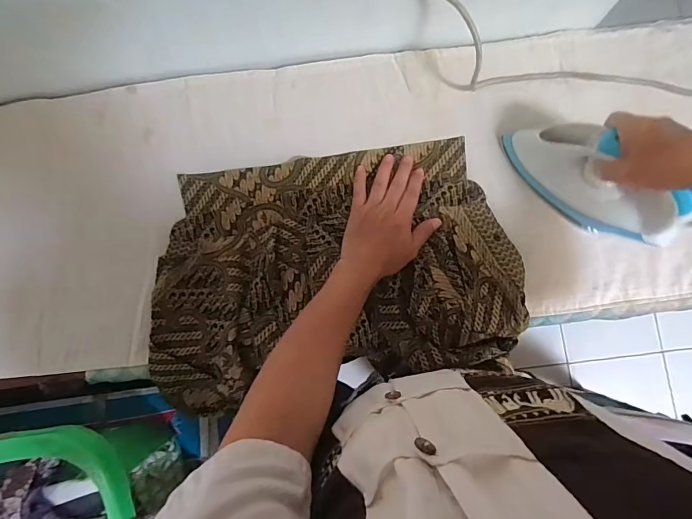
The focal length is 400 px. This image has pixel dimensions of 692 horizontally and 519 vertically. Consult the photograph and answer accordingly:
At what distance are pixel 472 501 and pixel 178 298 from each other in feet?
1.426

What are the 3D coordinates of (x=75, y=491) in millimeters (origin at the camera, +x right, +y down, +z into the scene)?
(-332, 285, 495)

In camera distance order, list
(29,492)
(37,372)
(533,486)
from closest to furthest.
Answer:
1. (533,486)
2. (29,492)
3. (37,372)

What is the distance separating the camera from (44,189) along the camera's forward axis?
0.562 m

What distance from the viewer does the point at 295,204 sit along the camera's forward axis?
1.811ft

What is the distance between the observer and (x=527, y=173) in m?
0.536

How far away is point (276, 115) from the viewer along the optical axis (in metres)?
0.581

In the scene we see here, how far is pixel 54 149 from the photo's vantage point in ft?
1.836

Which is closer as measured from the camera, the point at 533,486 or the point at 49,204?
the point at 533,486

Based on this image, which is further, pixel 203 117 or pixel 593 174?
pixel 203 117

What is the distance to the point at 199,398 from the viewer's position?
1.821 ft

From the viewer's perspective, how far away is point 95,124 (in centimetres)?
55.4

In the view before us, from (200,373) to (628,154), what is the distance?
0.570 m

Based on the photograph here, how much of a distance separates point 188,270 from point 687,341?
1.433 m

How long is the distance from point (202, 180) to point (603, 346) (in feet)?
4.258

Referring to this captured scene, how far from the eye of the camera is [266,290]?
0.526 meters

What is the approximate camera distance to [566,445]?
9.82 inches

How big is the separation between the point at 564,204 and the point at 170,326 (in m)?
0.536

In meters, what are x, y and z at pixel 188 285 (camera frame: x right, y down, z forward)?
(-0.211, 0.035, 0.538)

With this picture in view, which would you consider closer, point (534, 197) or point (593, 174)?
point (593, 174)

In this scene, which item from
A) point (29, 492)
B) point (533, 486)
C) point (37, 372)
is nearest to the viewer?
point (533, 486)

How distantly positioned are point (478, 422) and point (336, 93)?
0.470m

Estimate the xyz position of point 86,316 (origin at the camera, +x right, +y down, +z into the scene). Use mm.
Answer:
(-352, 78, 547)
